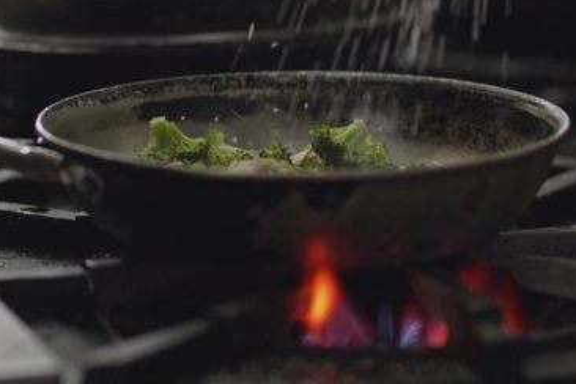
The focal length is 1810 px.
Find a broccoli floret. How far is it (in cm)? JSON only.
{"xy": [188, 147], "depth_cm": 86.1}
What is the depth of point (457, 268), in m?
0.82
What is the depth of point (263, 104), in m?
0.94
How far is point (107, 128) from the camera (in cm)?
90.7
